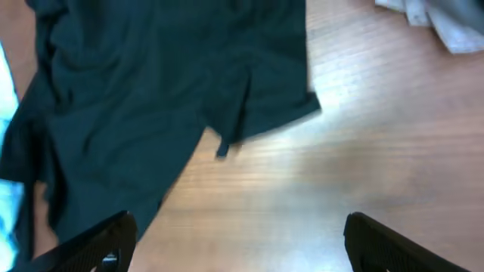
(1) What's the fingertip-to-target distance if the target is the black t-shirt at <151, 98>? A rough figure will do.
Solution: 28 cm
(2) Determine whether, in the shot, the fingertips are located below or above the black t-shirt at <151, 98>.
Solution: below
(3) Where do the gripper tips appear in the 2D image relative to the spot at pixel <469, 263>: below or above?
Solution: above
